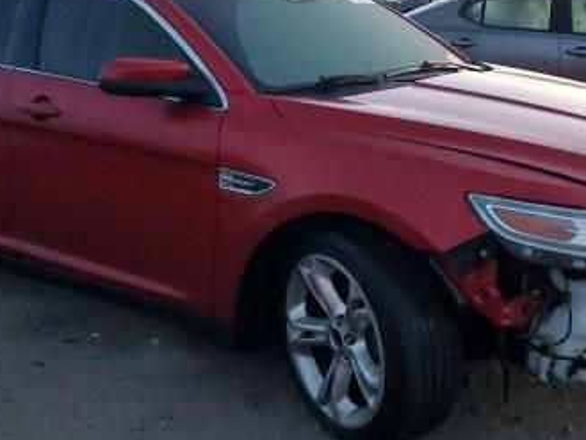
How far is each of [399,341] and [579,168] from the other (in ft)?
2.50

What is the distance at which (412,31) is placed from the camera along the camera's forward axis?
438cm

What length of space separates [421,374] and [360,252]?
44 cm

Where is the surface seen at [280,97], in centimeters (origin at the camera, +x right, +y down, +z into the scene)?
(-4, -44, 321)

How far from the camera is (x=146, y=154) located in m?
3.42

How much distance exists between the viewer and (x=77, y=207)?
12.2 feet

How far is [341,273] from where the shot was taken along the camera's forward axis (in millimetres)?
3056

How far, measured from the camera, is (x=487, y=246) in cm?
268

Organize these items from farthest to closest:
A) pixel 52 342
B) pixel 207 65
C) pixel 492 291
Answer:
pixel 52 342 > pixel 207 65 > pixel 492 291

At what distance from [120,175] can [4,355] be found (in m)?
1.05

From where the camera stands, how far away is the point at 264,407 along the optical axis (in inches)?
135

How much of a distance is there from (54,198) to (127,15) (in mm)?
830

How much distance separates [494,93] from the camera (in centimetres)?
354

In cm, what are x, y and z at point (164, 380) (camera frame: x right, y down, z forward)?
(-53, 66, 367)

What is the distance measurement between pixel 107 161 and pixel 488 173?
1.57 m

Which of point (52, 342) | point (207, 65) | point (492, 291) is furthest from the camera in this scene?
point (52, 342)

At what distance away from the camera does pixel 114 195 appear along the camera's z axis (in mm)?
3555

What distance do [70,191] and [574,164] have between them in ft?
6.69

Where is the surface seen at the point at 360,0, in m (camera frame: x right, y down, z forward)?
(0.33, -1.07, 4.38)

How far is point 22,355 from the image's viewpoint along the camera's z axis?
12.9ft

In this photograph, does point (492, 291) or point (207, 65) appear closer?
point (492, 291)

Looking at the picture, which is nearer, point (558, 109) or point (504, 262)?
point (504, 262)

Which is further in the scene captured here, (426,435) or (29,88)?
(29,88)
